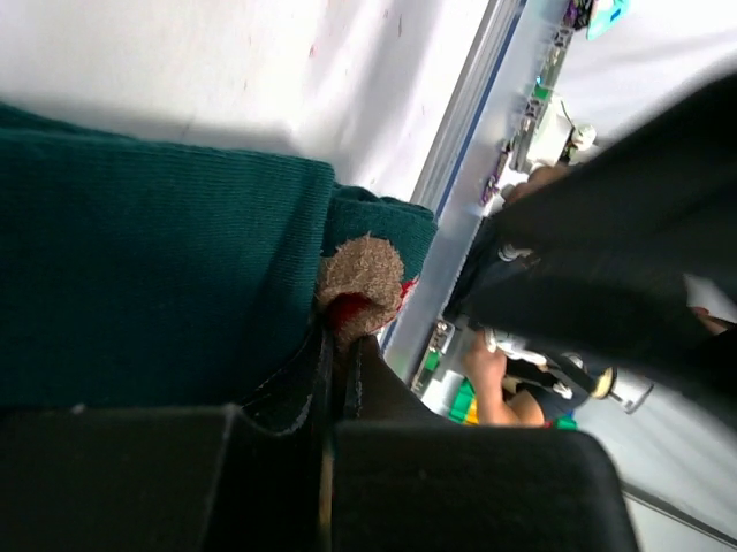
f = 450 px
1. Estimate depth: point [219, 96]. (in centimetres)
About 8.5cm
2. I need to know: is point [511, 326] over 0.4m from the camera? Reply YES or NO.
NO
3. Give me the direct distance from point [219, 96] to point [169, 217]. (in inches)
About 1.0in
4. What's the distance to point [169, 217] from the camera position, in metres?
About 0.078m
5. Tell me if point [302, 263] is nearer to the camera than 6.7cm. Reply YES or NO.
NO
